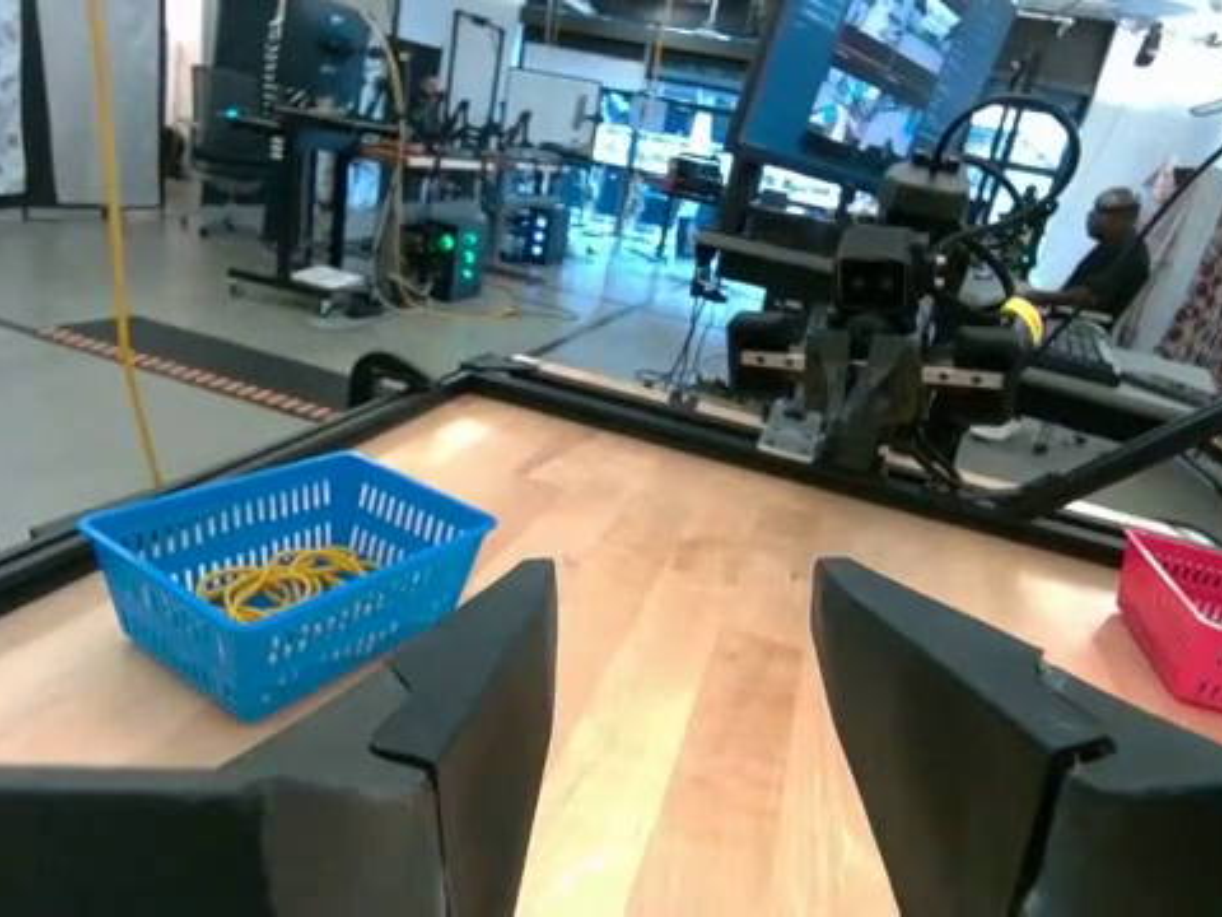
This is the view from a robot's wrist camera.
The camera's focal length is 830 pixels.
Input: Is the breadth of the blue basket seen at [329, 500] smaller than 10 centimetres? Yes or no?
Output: No
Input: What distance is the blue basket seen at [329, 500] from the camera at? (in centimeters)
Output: 45.4 centimetres
